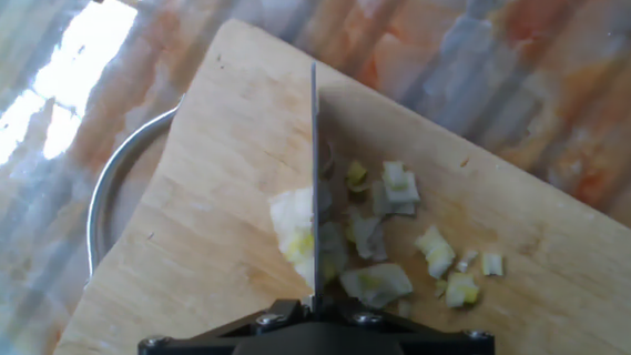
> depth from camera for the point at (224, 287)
Approx. 286 mm
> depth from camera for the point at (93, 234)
Approx. 308 mm
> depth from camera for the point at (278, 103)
Approx. 274 mm
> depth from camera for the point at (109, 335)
Approx. 296 mm
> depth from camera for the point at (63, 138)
Approx. 308 mm
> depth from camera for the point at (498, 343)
Approx. 269 mm
